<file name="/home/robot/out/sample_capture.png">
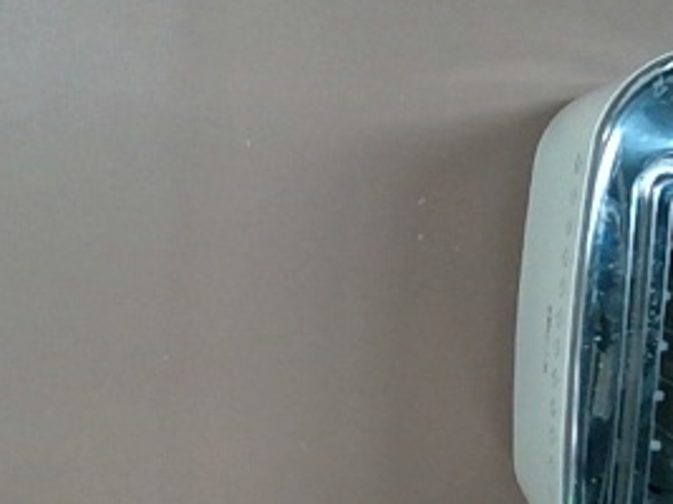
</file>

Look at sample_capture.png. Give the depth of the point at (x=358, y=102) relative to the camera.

566 millimeters

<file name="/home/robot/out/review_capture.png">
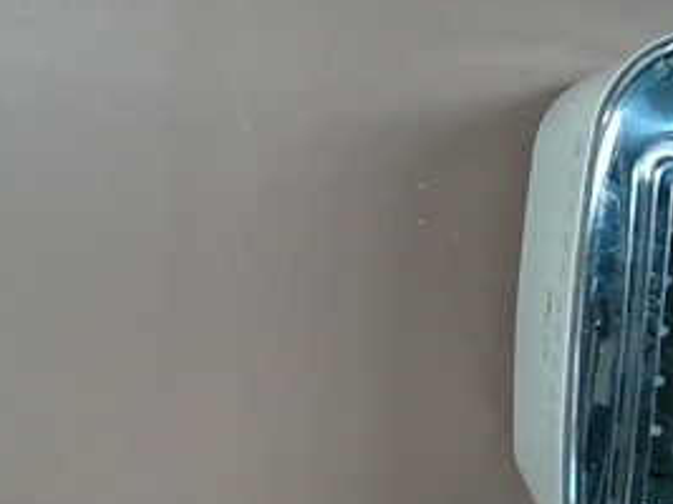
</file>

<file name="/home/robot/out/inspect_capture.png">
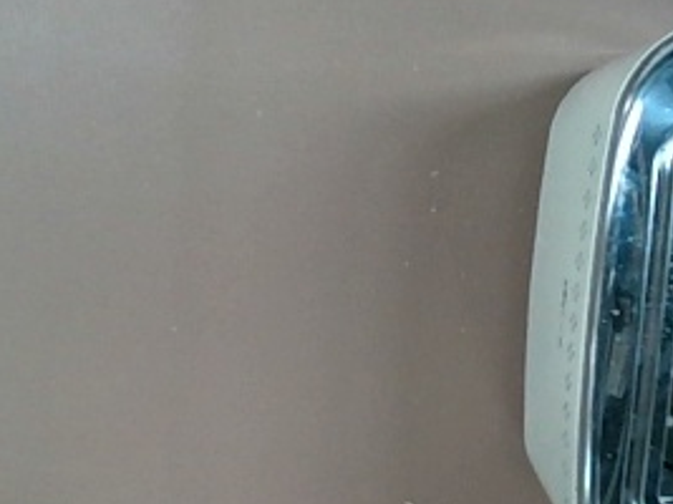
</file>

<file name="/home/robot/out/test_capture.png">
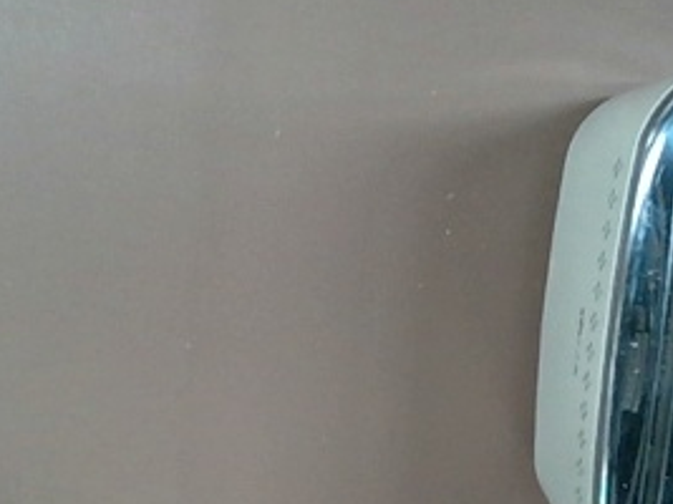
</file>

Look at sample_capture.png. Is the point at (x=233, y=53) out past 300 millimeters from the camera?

yes

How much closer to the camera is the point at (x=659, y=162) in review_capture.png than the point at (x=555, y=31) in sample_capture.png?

180 millimeters

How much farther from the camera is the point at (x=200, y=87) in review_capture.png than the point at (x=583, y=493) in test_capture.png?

147 millimeters

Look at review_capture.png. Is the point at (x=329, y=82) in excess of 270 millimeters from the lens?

yes

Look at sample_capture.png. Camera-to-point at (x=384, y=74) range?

565 millimeters

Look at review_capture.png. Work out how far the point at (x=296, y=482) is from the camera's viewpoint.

578 millimeters

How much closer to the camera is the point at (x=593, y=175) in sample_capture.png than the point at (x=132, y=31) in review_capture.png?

176 millimeters

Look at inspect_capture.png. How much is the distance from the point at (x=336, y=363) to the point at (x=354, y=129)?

135 millimeters

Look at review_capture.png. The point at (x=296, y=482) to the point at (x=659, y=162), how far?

301 millimeters

